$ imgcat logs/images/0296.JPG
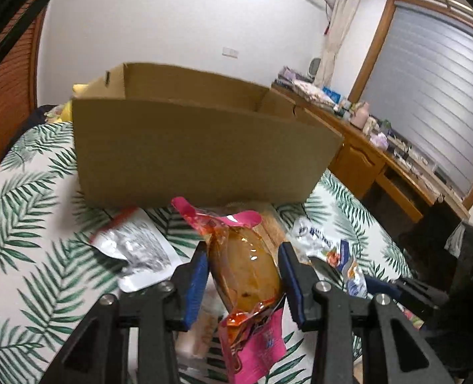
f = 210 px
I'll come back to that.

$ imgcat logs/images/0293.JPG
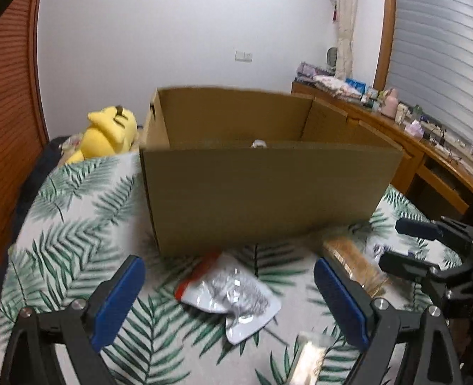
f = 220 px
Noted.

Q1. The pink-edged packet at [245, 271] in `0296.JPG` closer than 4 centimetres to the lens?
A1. No.

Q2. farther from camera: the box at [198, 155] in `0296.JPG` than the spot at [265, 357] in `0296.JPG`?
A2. Yes.

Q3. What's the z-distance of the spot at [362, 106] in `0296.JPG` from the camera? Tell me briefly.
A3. 137.7 centimetres.

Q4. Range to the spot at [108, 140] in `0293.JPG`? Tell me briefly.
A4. Looks like 72.2 centimetres.

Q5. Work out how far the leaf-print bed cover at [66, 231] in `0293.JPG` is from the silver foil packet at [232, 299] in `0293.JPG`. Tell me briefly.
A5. approx 21.6 centimetres

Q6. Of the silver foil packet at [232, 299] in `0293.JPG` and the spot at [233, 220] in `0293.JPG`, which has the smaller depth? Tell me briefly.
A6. Pretty sure it's the silver foil packet at [232, 299] in `0293.JPG`.

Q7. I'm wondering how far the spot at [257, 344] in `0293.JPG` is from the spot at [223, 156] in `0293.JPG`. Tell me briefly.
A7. Just about 15.2 centimetres.

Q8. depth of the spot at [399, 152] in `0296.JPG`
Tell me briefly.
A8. 123.7 centimetres.

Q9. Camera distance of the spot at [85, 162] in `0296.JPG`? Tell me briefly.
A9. It's about 14.7 centimetres away.

